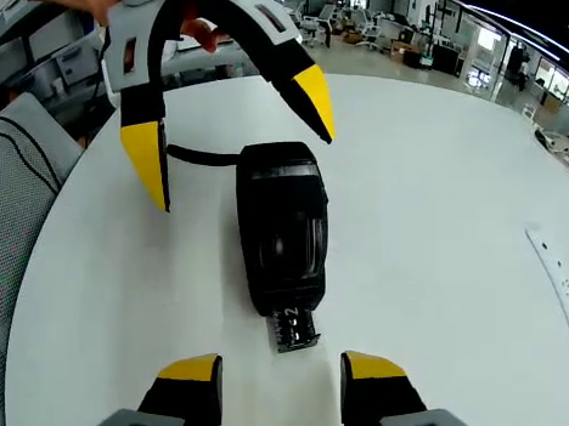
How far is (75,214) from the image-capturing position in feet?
0.72

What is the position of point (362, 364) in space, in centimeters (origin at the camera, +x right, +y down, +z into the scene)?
(3.1, 5.8, 8.4)

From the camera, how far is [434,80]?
2988 millimetres

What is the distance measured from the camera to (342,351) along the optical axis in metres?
0.14

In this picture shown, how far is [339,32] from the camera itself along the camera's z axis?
411.8 centimetres

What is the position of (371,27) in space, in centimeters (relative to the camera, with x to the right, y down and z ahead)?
(159.5, -350.2, 367.6)

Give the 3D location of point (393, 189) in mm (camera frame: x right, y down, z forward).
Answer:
(107, -24, 237)

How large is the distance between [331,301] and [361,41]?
517.1cm

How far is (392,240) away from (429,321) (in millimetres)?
72

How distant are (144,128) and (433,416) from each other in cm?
16.2

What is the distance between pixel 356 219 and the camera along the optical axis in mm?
211

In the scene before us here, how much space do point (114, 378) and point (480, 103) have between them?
0.85m

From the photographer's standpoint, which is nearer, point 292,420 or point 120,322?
point 292,420

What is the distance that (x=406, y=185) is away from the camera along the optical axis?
9.59 inches

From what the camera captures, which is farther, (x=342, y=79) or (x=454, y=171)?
(x=342, y=79)

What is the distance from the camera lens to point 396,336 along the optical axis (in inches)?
5.63

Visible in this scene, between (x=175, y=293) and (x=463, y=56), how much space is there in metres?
5.46

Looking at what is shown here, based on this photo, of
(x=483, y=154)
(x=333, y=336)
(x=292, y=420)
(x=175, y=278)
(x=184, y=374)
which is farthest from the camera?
(x=483, y=154)

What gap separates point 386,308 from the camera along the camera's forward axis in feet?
0.52

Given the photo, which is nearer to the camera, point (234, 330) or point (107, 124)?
point (234, 330)

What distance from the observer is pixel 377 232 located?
0.20 m

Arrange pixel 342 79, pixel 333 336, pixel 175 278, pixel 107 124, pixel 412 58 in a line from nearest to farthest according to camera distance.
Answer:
pixel 333 336 → pixel 175 278 → pixel 107 124 → pixel 342 79 → pixel 412 58

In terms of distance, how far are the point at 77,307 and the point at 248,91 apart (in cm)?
40.0
